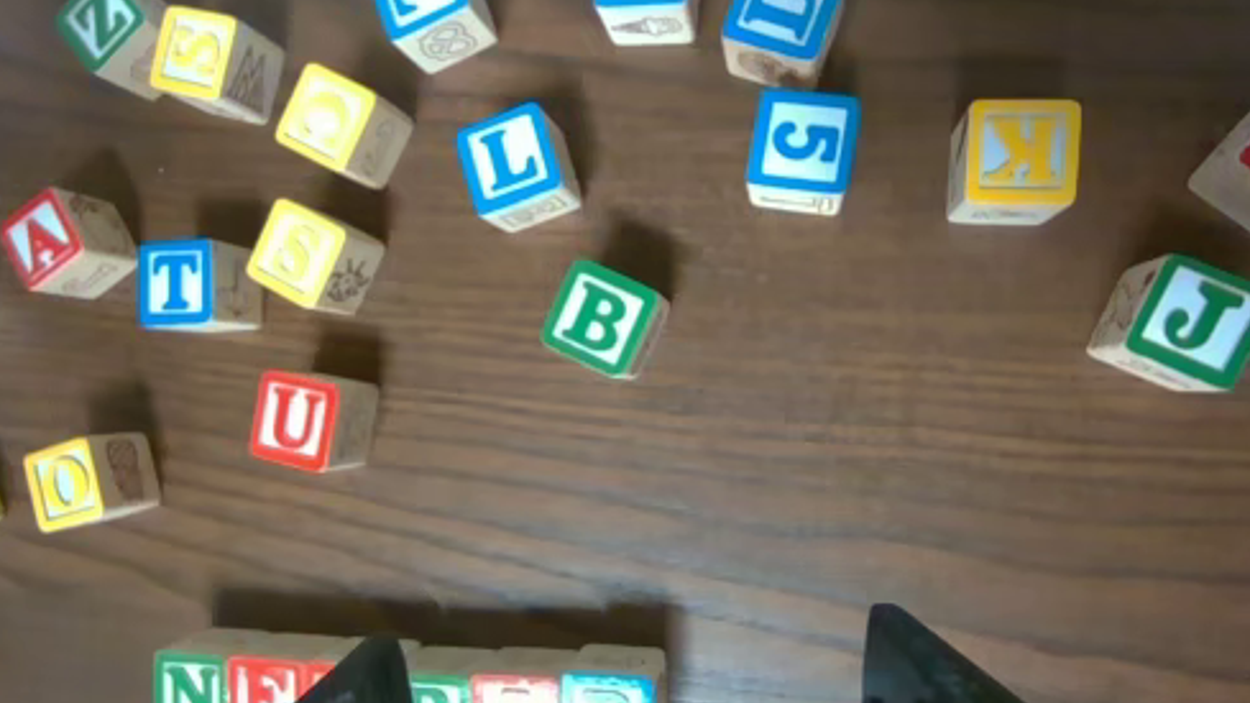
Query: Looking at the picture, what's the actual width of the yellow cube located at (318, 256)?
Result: About 39 mm, judging by the image.
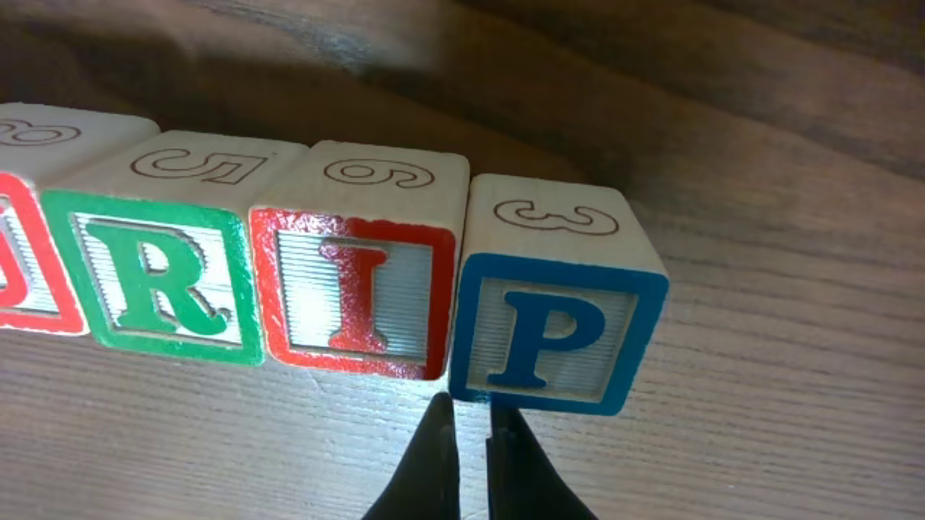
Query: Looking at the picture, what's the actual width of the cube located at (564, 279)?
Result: About 29 mm, judging by the image.
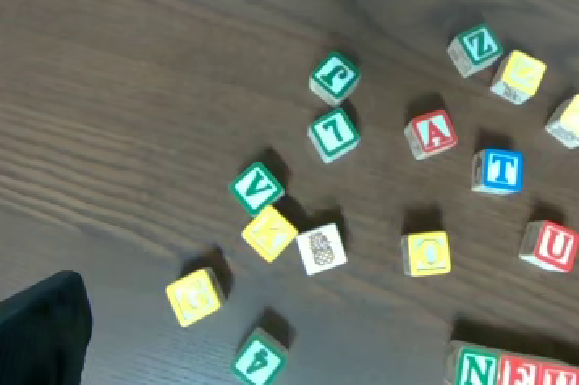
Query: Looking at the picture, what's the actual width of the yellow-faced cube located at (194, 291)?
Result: About 35 mm, judging by the image.
